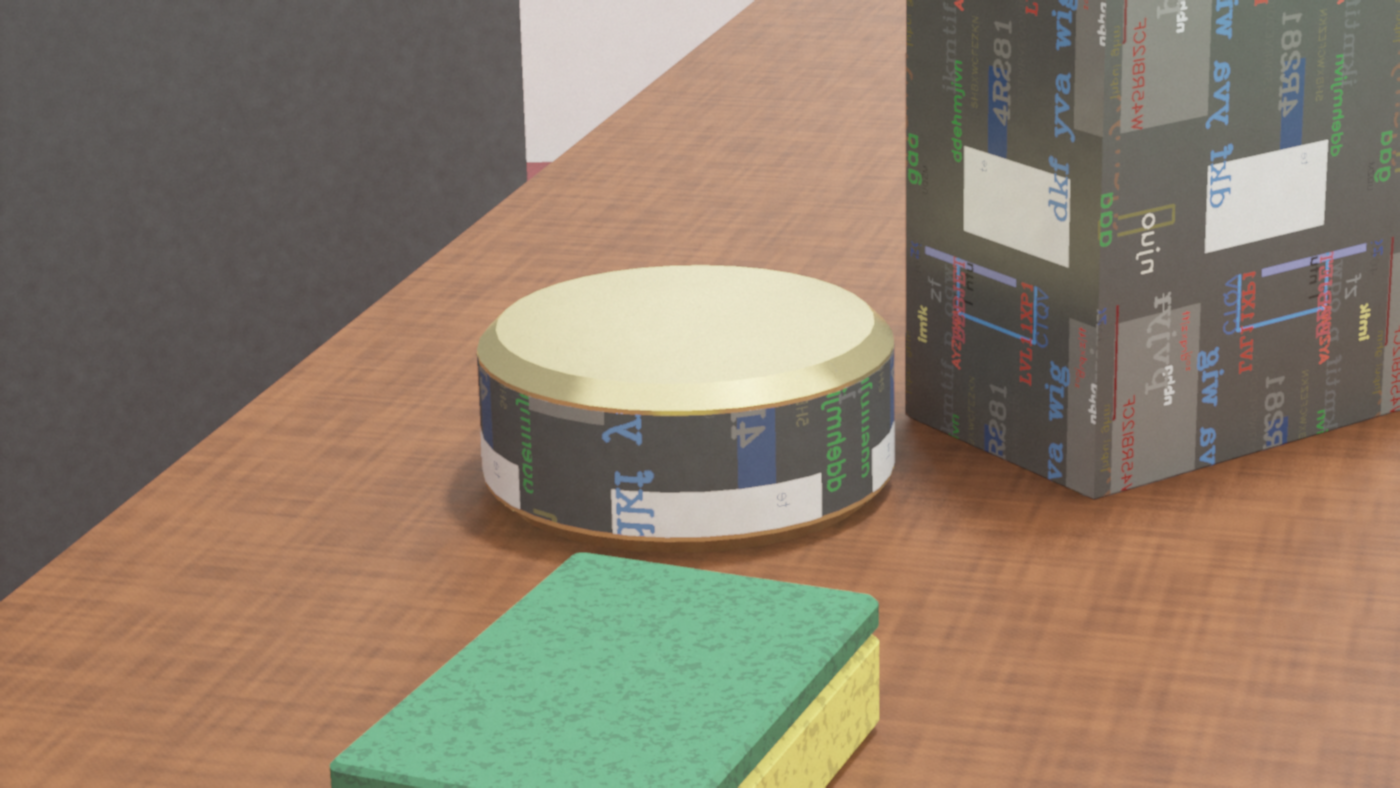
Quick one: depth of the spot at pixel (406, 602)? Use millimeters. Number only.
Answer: 553
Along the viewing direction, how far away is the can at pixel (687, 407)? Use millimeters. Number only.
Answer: 559
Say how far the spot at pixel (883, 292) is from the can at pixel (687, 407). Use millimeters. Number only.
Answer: 178
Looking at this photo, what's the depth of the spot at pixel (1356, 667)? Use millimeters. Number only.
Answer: 517
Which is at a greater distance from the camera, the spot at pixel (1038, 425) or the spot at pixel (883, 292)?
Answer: spot at pixel (883, 292)
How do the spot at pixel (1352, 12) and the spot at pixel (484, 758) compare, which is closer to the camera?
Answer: spot at pixel (484, 758)
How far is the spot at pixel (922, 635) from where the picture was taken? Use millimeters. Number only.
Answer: 534
